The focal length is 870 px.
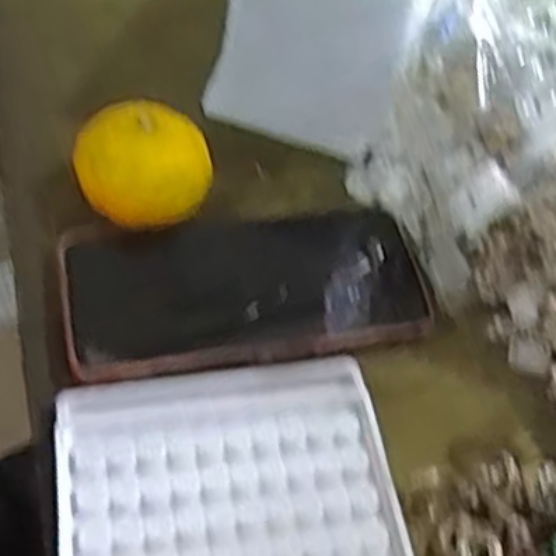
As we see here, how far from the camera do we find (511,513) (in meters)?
0.35

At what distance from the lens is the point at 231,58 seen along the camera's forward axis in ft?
1.49

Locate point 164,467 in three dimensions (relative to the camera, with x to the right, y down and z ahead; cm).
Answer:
(-4.5, 7.5, 35.7)

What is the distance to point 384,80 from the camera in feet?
1.42

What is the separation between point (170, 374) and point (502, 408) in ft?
0.51

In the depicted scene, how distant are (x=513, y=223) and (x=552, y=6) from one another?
121 mm

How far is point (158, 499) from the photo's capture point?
348 millimetres

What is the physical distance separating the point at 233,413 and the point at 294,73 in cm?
17.5

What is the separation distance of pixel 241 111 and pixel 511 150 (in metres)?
0.16

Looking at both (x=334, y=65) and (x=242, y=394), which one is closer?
(x=242, y=394)

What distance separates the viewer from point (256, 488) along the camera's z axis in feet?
1.16

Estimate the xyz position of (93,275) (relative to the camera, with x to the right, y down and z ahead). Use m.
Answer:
(-0.140, -0.003, 0.676)

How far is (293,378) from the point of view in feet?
1.27

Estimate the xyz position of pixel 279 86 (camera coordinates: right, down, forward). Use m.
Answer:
(0.001, -0.100, 0.450)

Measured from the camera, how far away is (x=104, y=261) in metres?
0.67

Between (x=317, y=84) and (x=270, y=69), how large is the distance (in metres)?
0.03

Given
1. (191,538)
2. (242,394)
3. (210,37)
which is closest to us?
(191,538)

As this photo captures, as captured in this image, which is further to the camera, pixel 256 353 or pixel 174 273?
pixel 174 273

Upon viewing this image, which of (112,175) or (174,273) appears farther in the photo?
(174,273)

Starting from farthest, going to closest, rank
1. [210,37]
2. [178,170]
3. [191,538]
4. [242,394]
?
[210,37], [178,170], [242,394], [191,538]

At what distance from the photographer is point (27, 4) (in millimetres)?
501

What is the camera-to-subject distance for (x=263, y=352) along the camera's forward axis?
393 millimetres

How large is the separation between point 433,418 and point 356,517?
0.231 feet
